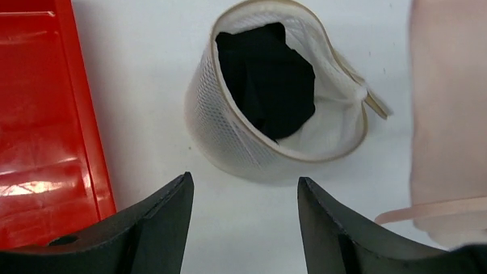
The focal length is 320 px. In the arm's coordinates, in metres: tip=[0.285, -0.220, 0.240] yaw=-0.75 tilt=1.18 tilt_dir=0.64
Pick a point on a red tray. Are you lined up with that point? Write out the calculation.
Red tray: pixel (54, 183)
Spot straight below the gripper: (172, 208)
Error right in the image ≈ -0.117 m
Error up in the image ≈ 0.020 m
Image right, in the arm's axes = (cos(yaw), sin(yaw)) = (cos(-0.75), sin(-0.75)) = (0.732, -0.682)
Image up, in the arm's axes = (-sin(yaw), cos(yaw)) = (0.682, 0.732)
Move = error right × image right + error up × image up = -0.117 × (0.732, -0.682) + 0.020 × (0.682, 0.732) = (-0.072, 0.094) m
Goal = tip + move = (0.285, -0.220) + (-0.072, 0.094) = (0.213, -0.126) m
Length of the move = √((-0.072)² + 0.094²) = 0.118 m
Lined up (within 0.02 m)? 0.118 ≥ 0.02, so no
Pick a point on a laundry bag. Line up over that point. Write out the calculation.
Laundry bag: pixel (236, 146)
Spot straight below the gripper: (172, 208)
Error right in the image ≈ 0.046 m
Error up in the image ≈ 0.056 m
Image right, in the arm's axes = (cos(yaw), sin(yaw)) = (cos(-0.75), sin(-0.75)) = (0.732, -0.682)
Image up, in the arm's axes = (-sin(yaw), cos(yaw)) = (0.682, 0.732)
Move = error right × image right + error up × image up = 0.046 × (0.732, -0.682) + 0.056 × (0.682, 0.732) = (0.072, 0.010) m
Goal = tip + move = (0.285, -0.220) + (0.072, 0.010) = (0.357, -0.210) m
Length of the move = √(0.072² + 0.010²) = 0.073 m
Lined up already (within 0.02 m)? 0.073 ≥ 0.02, so no
